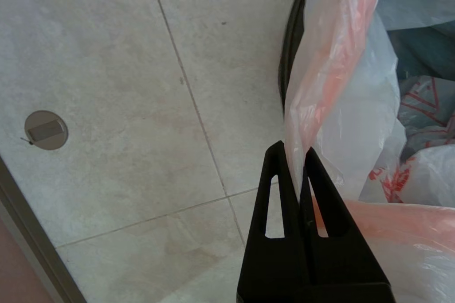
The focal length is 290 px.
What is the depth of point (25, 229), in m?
0.455
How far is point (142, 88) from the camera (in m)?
0.435
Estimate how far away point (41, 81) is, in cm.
42.2
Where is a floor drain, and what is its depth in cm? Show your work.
Position in the image: (45, 126)
Edges: (37, 146), (54, 113)
Span in the image = √((54 − 37)² + (146 − 113)²) = 37 px
Physical span ≈ 5.9 cm
Distance = focal length × physical span ÷ span in the image = 290 × 5.9 ÷ 37 = 46.2 cm
